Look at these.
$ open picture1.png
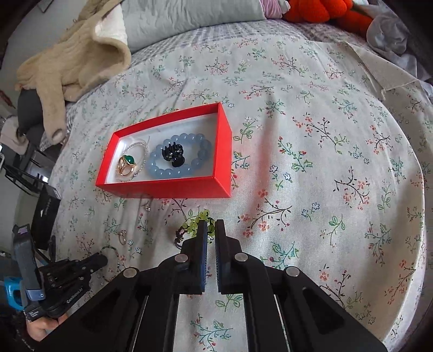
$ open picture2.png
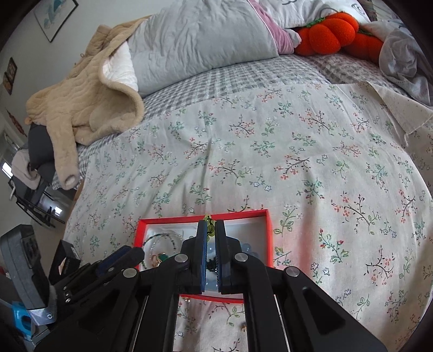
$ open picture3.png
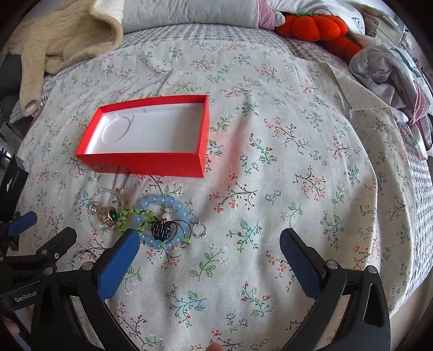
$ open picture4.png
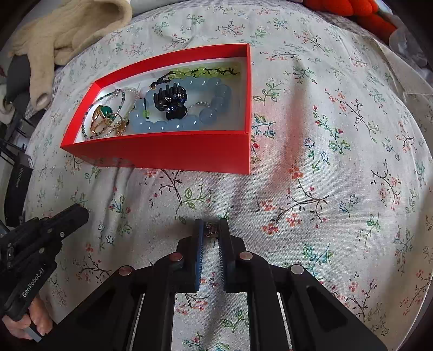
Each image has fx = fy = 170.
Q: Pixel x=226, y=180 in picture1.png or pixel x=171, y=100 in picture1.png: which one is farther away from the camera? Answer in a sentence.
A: Pixel x=171, y=100 in picture1.png is deeper.
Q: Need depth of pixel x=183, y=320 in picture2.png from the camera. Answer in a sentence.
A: It's about 176 mm away.
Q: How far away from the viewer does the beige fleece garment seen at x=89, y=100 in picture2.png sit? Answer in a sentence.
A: It's 681 mm away.
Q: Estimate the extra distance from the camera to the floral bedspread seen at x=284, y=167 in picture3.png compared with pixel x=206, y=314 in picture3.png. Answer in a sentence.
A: That's about 75 mm.
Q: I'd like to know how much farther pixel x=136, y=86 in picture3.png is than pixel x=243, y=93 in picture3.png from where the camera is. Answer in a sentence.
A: That's about 43 mm.
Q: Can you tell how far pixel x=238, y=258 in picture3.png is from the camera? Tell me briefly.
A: Depth: 176 mm.
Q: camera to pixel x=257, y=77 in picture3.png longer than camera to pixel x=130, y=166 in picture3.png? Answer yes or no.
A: yes
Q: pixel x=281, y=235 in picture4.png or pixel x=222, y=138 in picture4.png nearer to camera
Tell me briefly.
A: Should be pixel x=222, y=138 in picture4.png.
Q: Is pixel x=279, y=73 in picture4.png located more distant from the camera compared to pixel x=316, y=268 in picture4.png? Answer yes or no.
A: yes
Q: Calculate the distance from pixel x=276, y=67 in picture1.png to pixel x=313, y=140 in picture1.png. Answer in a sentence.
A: The distance is about 217 mm.
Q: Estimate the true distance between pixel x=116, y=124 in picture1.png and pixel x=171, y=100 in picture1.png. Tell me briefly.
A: About 158 mm.
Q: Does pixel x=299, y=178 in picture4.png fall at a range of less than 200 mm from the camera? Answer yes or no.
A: yes
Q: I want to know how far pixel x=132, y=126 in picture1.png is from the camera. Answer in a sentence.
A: The camera is 216 mm from pixel x=132, y=126 in picture1.png.
